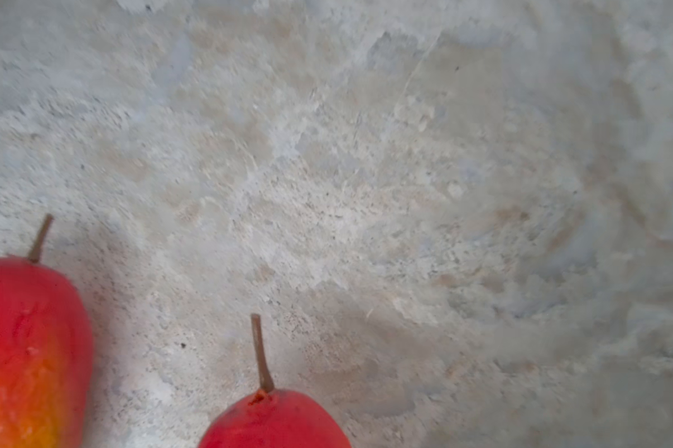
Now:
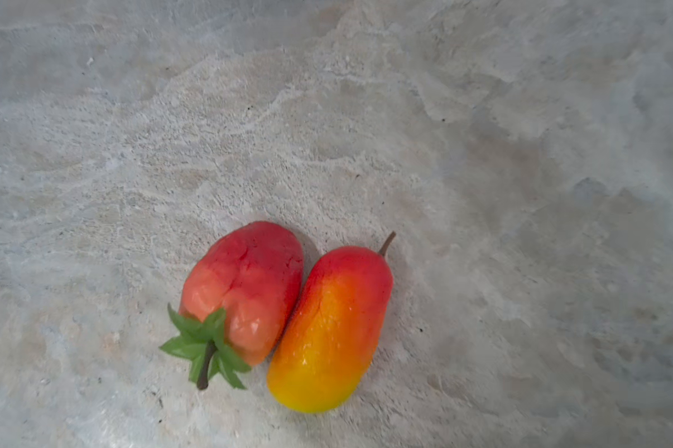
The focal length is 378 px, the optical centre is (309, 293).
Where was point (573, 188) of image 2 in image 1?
[369, 54]
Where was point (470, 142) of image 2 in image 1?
[199, 30]
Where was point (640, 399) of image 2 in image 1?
[527, 343]
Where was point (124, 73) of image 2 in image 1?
out of view
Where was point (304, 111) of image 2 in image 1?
out of view
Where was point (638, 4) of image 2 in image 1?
out of view
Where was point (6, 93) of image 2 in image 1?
out of view
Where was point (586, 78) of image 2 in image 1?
out of view
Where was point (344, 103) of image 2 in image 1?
out of view
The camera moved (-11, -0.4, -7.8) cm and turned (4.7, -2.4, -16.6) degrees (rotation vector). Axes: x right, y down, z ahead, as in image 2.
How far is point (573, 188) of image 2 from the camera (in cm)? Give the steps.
Match in image 1: (369, 54)
Lens distortion: small, but non-square pixels can throw off triangulation
Estimated depth ~ 23.1 cm
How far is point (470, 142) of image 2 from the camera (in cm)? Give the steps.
Match in image 1: (199, 30)
Lens distortion: small, but non-square pixels can throw off triangulation
Estimated depth ~ 23.5 cm
